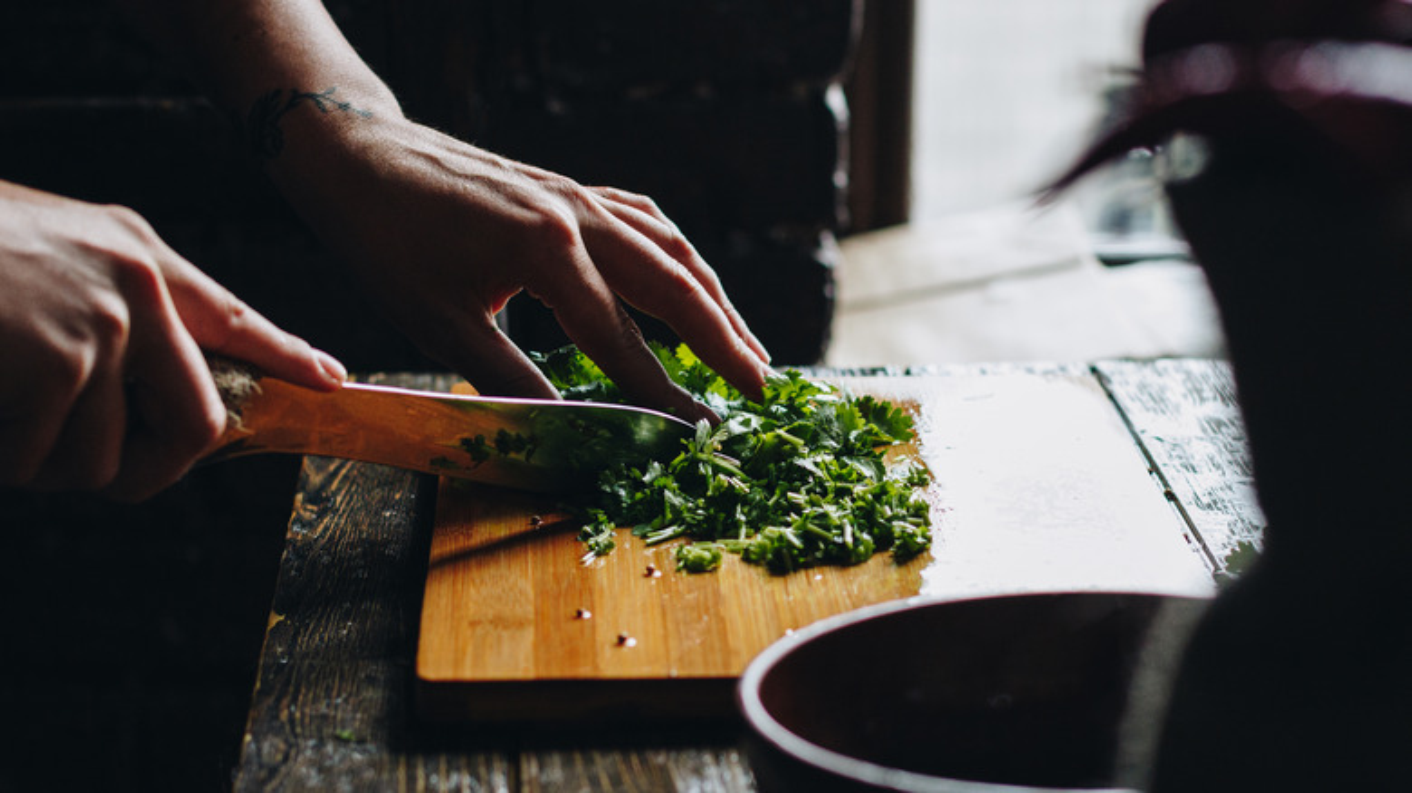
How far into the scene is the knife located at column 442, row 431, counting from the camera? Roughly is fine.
30 inches
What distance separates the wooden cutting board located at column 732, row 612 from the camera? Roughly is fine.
28 inches
